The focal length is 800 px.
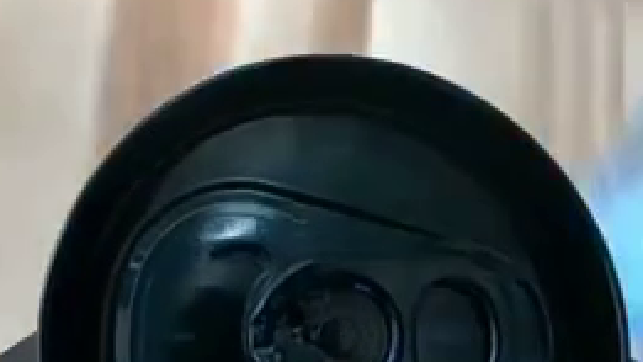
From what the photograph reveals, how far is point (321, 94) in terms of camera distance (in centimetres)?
8.2

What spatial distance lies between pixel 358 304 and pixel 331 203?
0.034 ft

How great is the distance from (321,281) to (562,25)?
205 mm

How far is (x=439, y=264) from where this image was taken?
79 millimetres

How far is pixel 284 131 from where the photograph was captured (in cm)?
8.2

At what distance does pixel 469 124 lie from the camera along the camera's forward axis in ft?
0.262

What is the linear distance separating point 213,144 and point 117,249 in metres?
0.015

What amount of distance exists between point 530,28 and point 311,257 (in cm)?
20.2

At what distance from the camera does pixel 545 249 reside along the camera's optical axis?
0.263 feet

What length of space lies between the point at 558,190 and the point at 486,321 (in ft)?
0.047

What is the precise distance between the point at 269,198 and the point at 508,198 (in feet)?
0.077

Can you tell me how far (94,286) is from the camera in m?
0.080

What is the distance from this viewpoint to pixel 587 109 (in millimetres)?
254

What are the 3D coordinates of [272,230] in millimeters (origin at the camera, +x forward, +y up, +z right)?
(80, -5, -5)

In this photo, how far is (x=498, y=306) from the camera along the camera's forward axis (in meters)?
0.079

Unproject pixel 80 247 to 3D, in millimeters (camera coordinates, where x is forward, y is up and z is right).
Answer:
(80, -7, -25)

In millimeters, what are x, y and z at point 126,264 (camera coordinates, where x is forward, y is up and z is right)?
(81, -9, -20)

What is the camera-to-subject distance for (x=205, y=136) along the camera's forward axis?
8.3 centimetres
